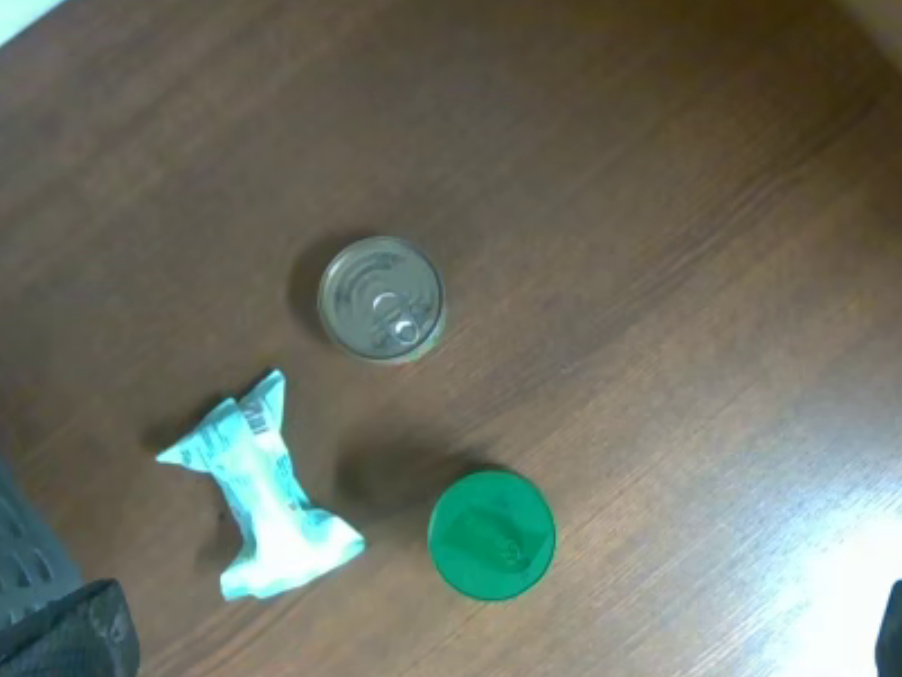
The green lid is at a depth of 37.0 centimetres.
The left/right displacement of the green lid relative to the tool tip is 0.9 centimetres left.
